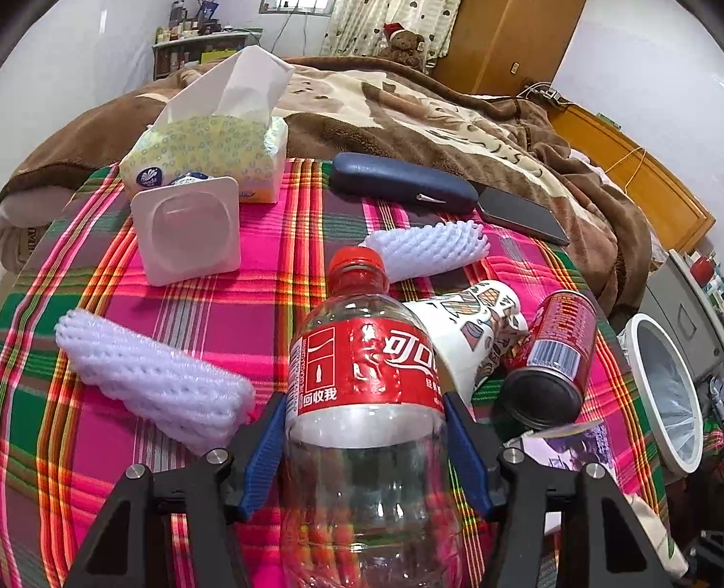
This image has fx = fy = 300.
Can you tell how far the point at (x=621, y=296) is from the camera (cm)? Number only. 62.7
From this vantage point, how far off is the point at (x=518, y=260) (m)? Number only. 0.258
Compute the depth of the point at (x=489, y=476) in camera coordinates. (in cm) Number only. 6.6
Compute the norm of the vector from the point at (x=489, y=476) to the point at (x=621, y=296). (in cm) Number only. 91.5
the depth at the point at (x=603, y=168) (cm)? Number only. 103.3
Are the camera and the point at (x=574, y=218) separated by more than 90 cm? No
